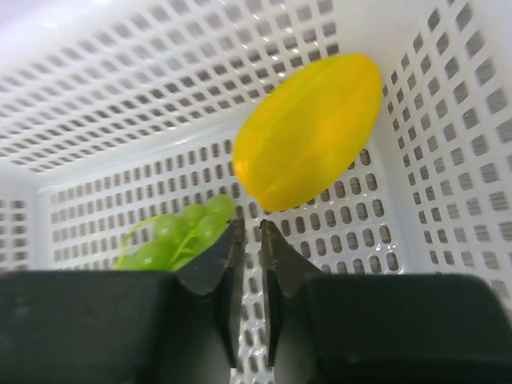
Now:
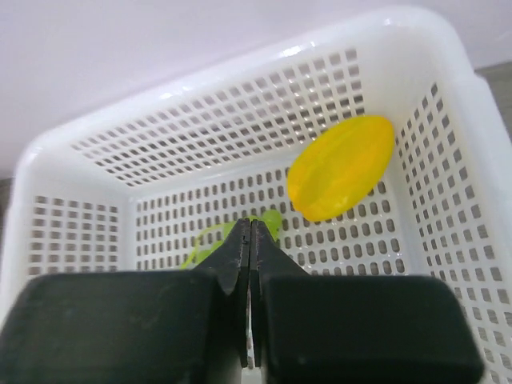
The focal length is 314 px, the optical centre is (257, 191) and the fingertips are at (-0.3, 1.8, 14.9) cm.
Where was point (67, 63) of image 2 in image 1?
out of view
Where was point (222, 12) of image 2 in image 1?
out of view
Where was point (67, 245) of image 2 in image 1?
out of view
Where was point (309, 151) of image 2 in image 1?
[261, 111]
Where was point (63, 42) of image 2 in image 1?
out of view
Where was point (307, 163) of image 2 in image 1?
[259, 127]
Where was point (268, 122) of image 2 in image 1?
[203, 73]
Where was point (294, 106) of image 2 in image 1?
[237, 45]
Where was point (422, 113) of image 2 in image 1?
[428, 39]
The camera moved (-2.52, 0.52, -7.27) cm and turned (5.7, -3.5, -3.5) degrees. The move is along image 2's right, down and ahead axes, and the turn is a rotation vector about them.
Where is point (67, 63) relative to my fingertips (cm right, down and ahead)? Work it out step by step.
In image 1: out of view, so can't triangulate
Estimated depth ≈ 22.6 cm
Right of the camera ≈ -13.8 cm
Down from the camera ≈ -9.3 cm
From the fingertips = (right, down, depth) - fingertips = (-13.8, -9.3, 22.6) - (-0.3, 1.8, 14.9) = (-13.5, -11.1, 7.7) cm
Between the fingers? no
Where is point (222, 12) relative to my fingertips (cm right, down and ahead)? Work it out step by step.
In image 1: out of view, so can't triangulate
Estimated depth ≈ 19.2 cm
Right of the camera ≈ -2.1 cm
Down from the camera ≈ -11.1 cm
From the fingertips = (right, down, depth) - fingertips = (-2.1, -11.1, 19.2) - (-0.3, 1.8, 14.9) = (-1.8, -12.9, 4.3) cm
Between the fingers? no
